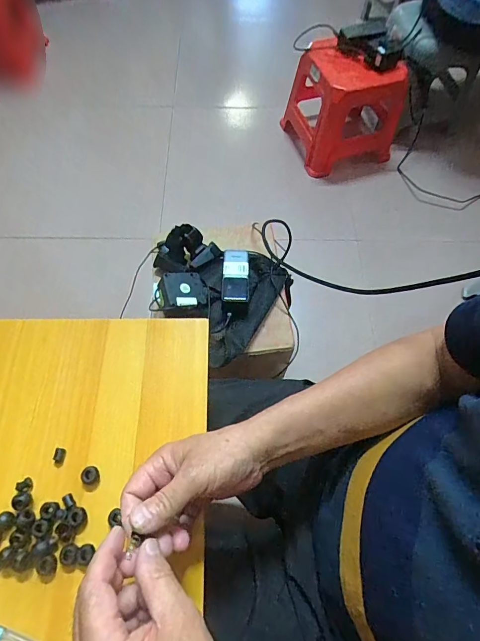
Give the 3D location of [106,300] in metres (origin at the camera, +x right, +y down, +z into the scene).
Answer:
(-0.428, -0.063, 1.196)

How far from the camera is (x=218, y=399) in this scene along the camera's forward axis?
54.7 cm

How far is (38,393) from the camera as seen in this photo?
1.403 feet

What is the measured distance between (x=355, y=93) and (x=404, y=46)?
0.300 meters

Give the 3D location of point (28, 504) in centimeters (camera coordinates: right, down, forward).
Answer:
(-21.1, 18.2, 37.2)

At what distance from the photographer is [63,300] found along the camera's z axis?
1176 millimetres

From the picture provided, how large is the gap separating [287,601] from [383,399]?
24.3 cm

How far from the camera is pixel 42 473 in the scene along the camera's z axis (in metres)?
0.393

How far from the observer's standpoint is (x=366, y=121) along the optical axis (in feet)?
4.881

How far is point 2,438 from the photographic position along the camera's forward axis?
408mm

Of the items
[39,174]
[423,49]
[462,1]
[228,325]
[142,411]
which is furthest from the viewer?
[39,174]

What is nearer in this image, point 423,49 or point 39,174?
point 423,49

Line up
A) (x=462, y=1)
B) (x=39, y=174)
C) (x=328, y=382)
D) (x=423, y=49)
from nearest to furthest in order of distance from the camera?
(x=328, y=382), (x=462, y=1), (x=423, y=49), (x=39, y=174)

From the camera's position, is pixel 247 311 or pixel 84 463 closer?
pixel 84 463

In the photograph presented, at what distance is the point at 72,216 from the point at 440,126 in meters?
1.573

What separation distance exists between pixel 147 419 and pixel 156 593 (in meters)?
0.191

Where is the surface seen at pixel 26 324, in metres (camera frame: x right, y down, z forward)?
(-0.262, 0.005, 0.458)

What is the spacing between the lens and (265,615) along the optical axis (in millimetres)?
398

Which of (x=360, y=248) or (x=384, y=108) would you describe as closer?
(x=360, y=248)

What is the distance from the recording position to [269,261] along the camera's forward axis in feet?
2.700

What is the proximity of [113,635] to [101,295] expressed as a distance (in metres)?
1.065

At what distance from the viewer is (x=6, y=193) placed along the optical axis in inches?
56.61

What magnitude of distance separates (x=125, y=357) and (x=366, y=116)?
1.439 meters
